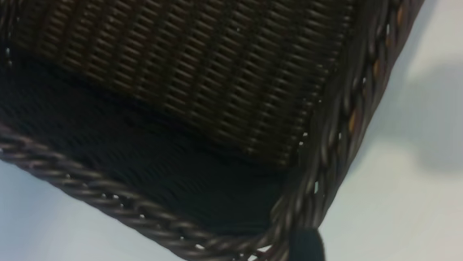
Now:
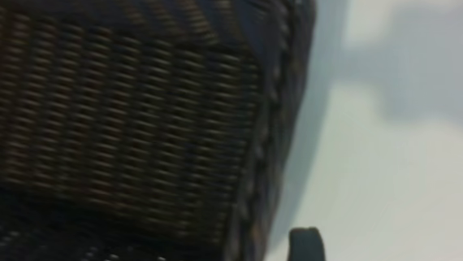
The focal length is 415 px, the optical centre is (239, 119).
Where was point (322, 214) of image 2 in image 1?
[366, 180]
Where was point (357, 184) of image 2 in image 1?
[408, 157]
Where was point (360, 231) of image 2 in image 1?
[403, 203]
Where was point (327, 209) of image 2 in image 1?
[373, 176]
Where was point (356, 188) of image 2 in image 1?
[407, 161]
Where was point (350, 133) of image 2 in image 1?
[410, 106]
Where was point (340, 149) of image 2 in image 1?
[397, 119]
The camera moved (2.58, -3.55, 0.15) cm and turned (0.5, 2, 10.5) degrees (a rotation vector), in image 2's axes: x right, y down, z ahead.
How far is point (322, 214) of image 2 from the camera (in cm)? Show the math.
In image 1: (366, 180)
Lens distortion: small
With the camera's turn undone = (366, 180) rotated by (-0.5, -2, -10.5) degrees = (360, 160)
Parallax in y = 160 − 214 = -54 px
Pixels from centre = 160 − 119 = 41 px
Depth = (focal length × move down − pixels from centre × move ahead) ÷ parallax = (415 × (-3.55) − 41 × 0.15) ÷ (-54) = (-1473.25 − 6.15) ÷ (-54) = -1479.4 ÷ (-54) = 27.4 cm
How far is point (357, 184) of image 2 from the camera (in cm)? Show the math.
In image 1: (408, 157)
Lens distortion: small
With the camera's turn undone = (408, 157) rotated by (-0.5, -2, -10.5) degrees = (396, 130)
Parallax in y = 130 − 184 = -54 px
Pixels from centre = 130 − 119 = 11 px
Depth = (focal length × move down − pixels from centre × move ahead) ÷ parallax = (415 × (-3.55) − 11 × 0.15) ÷ (-54) = (-1473.25 − 1.65) ÷ (-54) = -1474.9 ÷ (-54) = 27.3 cm
